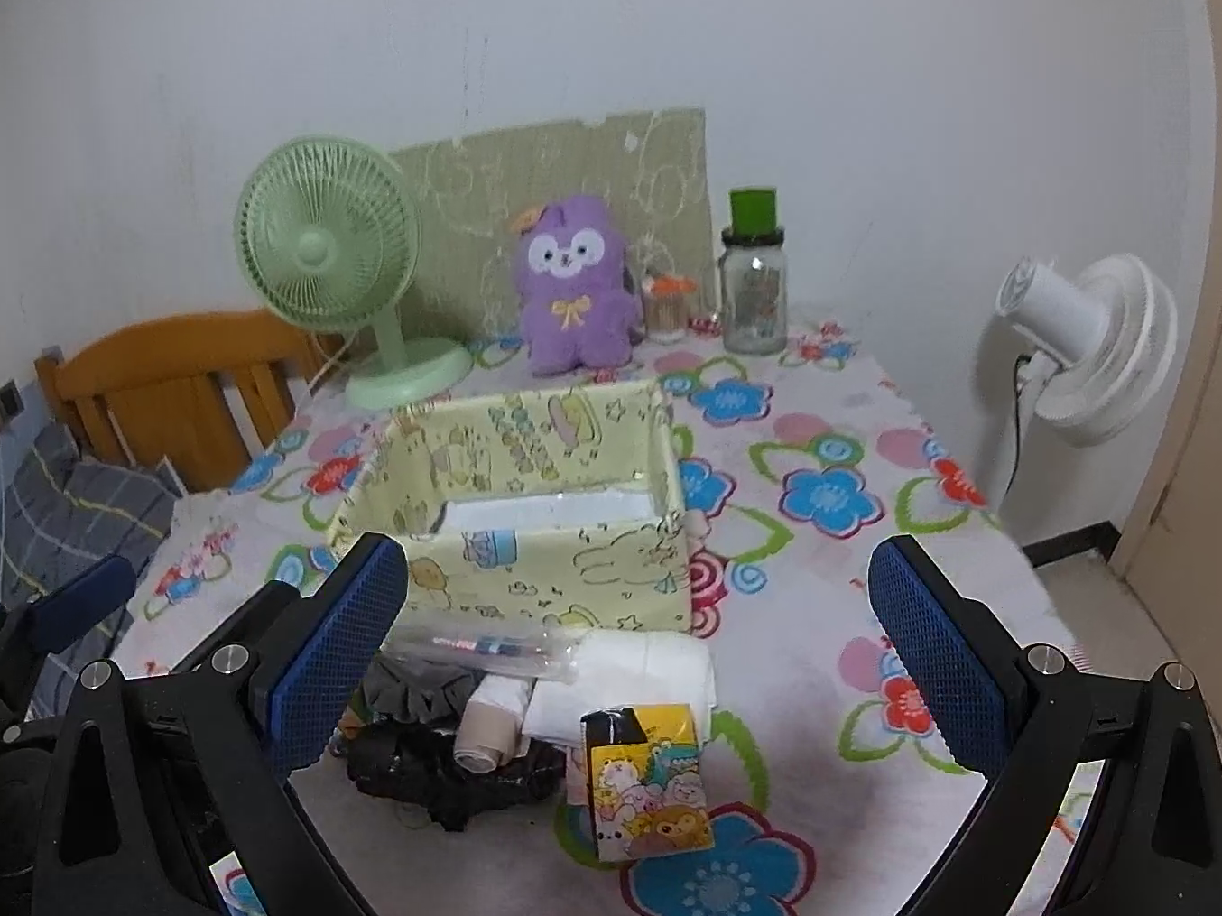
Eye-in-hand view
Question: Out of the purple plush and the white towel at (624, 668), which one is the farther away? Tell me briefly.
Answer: The purple plush is more distant.

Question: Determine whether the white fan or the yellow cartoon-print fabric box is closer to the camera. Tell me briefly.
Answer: Closer: the yellow cartoon-print fabric box

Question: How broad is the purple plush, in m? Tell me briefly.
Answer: About 0.126 m.

